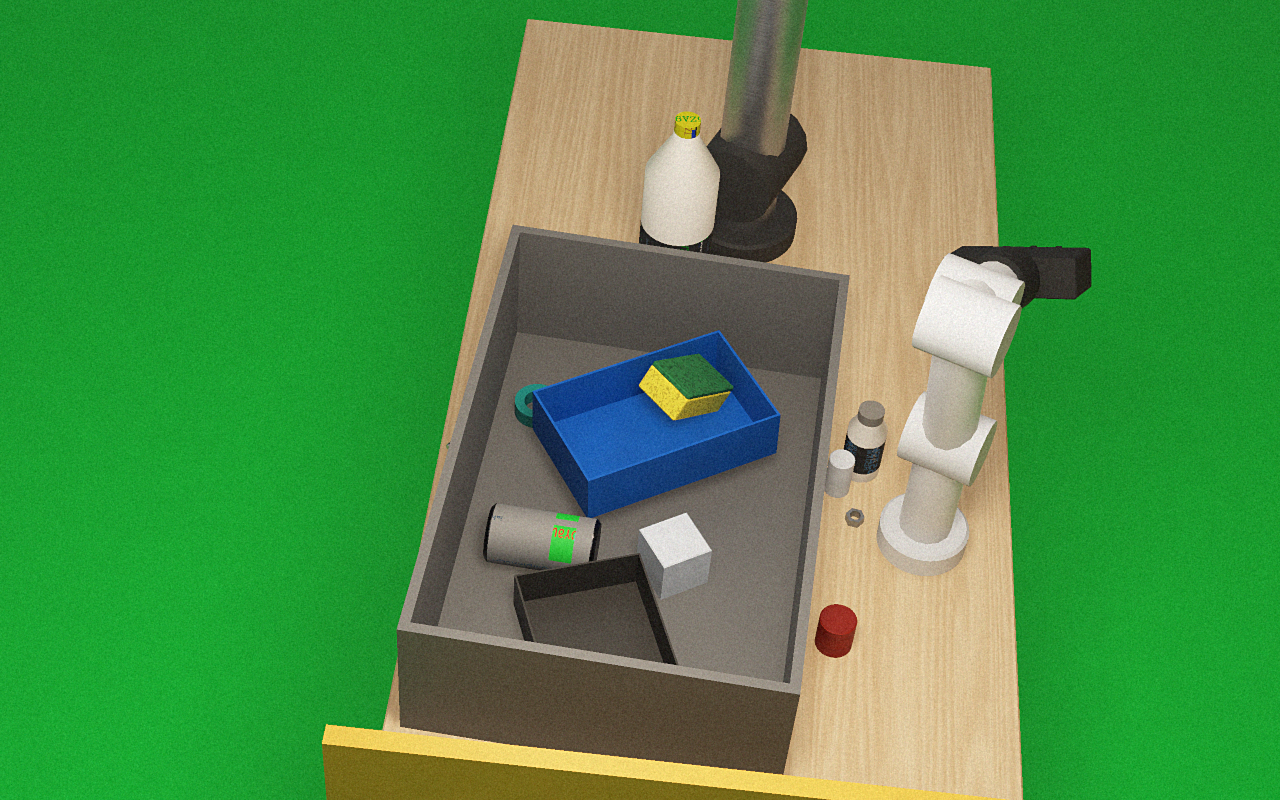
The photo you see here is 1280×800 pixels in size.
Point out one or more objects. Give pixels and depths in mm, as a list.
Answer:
- nut (854,514): 2412 mm
- bottle (867,440): 2398 mm

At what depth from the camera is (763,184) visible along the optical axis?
2.58m

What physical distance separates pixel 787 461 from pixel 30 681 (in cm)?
129.5

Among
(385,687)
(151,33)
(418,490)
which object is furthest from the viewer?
(151,33)

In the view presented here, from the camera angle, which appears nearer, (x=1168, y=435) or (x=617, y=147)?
(x=617, y=147)

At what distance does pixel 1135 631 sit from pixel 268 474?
4.616 feet

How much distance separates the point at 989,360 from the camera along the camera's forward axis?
2.04m

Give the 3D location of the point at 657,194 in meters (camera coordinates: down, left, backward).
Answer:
(-0.239, -0.020, -2.434)

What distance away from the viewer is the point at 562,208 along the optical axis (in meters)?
2.74

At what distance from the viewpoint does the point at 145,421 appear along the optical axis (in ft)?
11.34

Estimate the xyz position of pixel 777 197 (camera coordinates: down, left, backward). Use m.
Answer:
(-0.264, -0.179, -2.730)

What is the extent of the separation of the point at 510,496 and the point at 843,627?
1.371ft

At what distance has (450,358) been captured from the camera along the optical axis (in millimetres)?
3598

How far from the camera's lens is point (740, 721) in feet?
6.83

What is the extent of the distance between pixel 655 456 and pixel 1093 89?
7.288 feet

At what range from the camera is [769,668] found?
2.26 metres

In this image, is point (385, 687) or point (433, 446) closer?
point (385, 687)

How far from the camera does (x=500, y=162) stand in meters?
2.79
